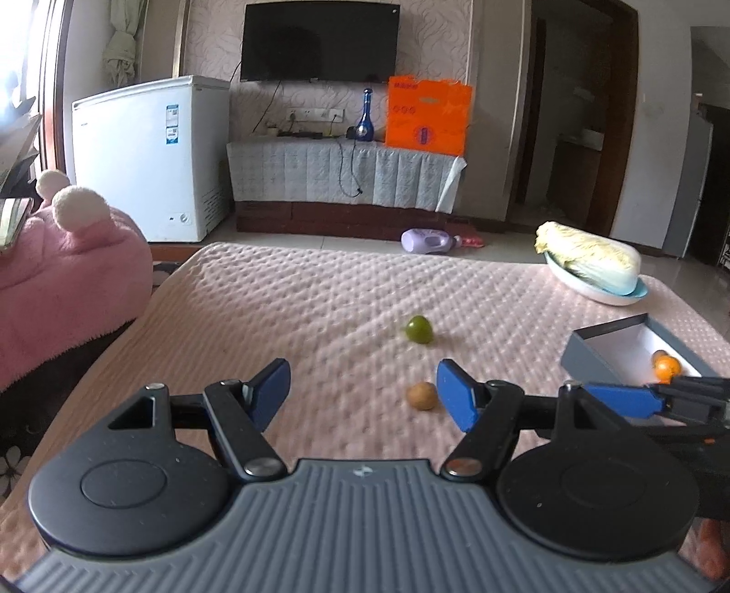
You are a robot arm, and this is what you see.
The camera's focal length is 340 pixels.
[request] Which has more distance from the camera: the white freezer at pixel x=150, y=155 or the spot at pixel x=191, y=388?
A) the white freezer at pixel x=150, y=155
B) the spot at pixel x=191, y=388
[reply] A
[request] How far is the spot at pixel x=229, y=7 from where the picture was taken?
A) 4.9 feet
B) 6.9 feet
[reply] A
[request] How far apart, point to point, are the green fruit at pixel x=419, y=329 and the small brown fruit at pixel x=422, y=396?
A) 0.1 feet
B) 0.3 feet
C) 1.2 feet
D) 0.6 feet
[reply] B
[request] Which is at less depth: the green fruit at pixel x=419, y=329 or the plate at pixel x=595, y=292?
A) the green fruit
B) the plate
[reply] A
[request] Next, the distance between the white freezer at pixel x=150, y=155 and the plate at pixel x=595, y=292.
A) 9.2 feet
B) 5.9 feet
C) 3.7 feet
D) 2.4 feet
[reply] B
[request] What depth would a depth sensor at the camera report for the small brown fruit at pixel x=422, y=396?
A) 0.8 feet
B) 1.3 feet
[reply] A
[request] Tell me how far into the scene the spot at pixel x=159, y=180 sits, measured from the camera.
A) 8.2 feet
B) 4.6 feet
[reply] B
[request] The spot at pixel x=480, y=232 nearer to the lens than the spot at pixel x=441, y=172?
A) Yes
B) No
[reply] B
